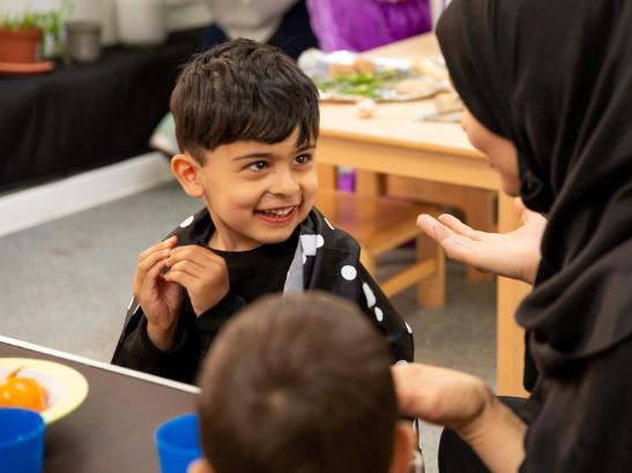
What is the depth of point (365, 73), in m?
2.992
